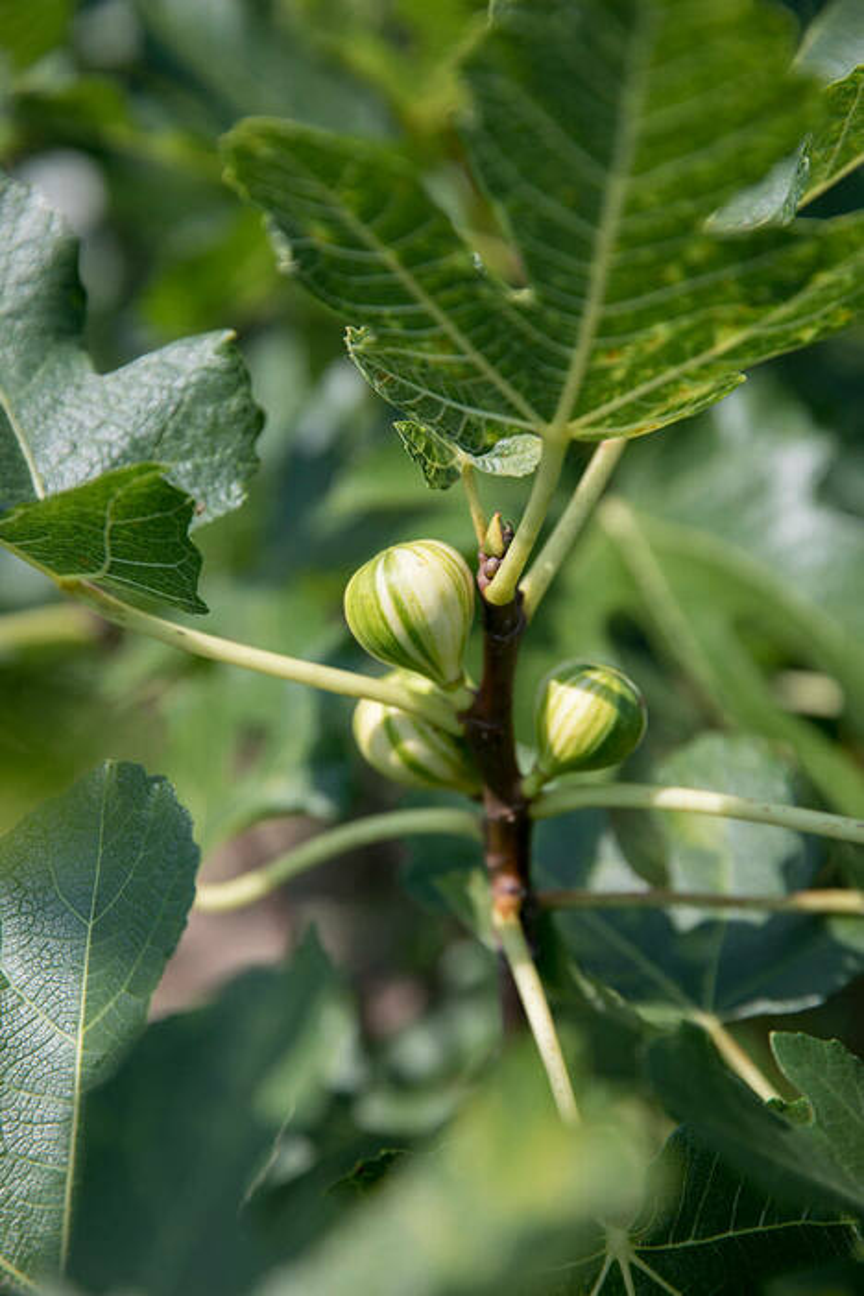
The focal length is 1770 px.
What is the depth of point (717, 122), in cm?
28.7
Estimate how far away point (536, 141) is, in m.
0.295
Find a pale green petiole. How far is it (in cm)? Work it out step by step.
Position in the image: (268, 660)
Edge pixels: (61, 586), (456, 719)
Span in the image = √((456 - 61)² + (719 - 586)²) = 417 px
True span ≈ 8.7 cm
Distance = focal length · true span / span in the image = 1770 · 8.7 / 417 = 36.9 cm
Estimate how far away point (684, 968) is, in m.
0.461
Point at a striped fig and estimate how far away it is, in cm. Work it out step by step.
Position in the image: (414, 610)
Edge pixels: (386, 549), (449, 687)
Span in the image = √((449 - 386)² + (687 - 549)²) = 152 px
True span ≈ 3.0 cm
Distance = focal length · true span / span in the image = 1770 · 3.0 / 152 = 34.9 cm
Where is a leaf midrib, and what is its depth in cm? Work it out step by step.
Position in the image: (80, 1038)
Edge pixels: (61, 1271), (109, 772)
Span in the image = √((109 - 61)² + (1271 - 772)²) = 501 px
True span ≈ 10.2 cm
Distance = focal length · true span / span in the image = 1770 · 10.2 / 501 = 36.0 cm
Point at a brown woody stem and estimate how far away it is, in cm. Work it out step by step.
Position in the image: (501, 772)
Edge pixels: (482, 554), (516, 1027)
Span in the image = √((516 - 482)² + (1027 - 554)²) = 474 px
True span ≈ 10.1 cm
Distance = focal length · true span / span in the image = 1770 · 10.1 / 474 = 37.7 cm
